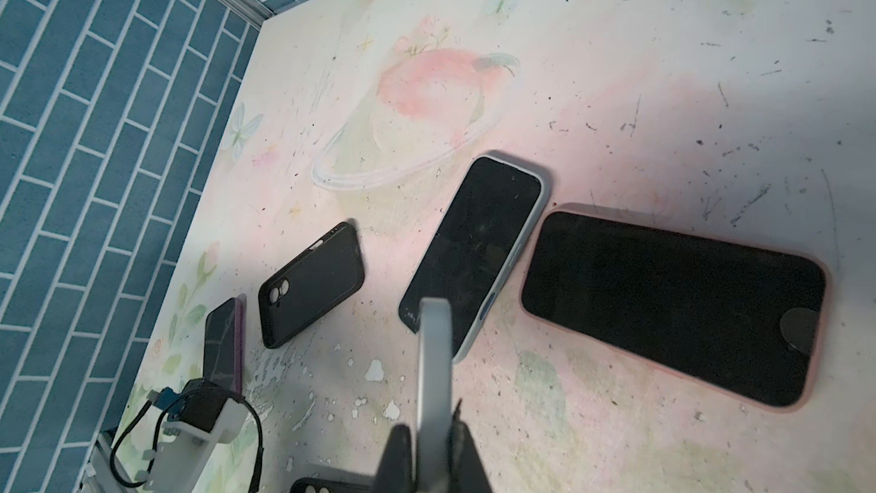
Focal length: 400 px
Q1. Is the 4 centimeters finger gap too small to fit the pink case at pixel (671, 303)? (yes/no)
A1. Yes

Q2. Versus the purple-edged phone, is the pale case at pixel (476, 250) further right or further left in the image?
A2. Right

Q3. Toward the pale case at pixel (476, 250): must the pink case at pixel (671, 303) shift left or right in the frame?
A3. Left

Q4. camera-relative depth of the pink case at pixel (671, 303) versus the purple-edged phone: closer or farther?
A4. Closer

